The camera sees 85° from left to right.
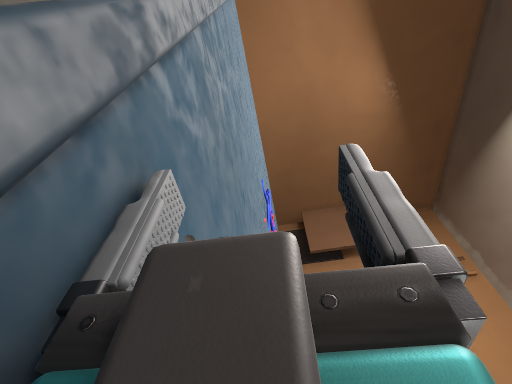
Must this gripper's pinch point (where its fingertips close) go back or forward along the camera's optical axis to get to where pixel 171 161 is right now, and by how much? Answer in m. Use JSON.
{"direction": "forward", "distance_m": 0.044}

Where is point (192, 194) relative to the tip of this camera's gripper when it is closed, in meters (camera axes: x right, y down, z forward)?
(-0.054, 0.010, 0.079)

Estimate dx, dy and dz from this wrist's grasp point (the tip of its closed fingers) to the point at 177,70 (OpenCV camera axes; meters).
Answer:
(-0.070, -0.101, 0.092)

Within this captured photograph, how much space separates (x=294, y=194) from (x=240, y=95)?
2.11 m

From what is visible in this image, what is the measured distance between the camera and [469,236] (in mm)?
2471

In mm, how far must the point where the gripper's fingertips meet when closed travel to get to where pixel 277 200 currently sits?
2749

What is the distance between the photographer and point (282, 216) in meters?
3.03

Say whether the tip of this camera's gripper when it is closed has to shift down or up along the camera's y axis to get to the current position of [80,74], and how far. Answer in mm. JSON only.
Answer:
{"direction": "up", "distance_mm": 35}

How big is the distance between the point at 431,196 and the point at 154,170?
10.894 feet

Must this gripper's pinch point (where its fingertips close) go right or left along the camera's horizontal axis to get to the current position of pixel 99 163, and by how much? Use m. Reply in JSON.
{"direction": "left", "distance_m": 0.067}

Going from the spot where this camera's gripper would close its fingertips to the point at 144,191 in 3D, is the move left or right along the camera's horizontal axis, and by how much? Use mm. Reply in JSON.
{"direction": "left", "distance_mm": 56}

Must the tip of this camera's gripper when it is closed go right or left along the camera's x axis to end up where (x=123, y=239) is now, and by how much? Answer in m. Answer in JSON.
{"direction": "left", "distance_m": 0.052}

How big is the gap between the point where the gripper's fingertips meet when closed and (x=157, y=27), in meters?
0.13

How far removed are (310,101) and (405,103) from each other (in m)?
0.79

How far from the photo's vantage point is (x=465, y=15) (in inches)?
76.44

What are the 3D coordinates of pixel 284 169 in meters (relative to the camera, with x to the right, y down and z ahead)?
(0.272, -0.215, 2.670)

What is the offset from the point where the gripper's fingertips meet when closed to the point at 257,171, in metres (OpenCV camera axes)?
(0.005, -0.065, 0.836)

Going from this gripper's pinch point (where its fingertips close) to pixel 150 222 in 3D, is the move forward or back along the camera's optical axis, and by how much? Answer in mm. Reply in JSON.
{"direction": "back", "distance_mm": 39}

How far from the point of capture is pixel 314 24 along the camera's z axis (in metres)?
1.96

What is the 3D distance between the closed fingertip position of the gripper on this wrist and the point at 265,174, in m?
1.38
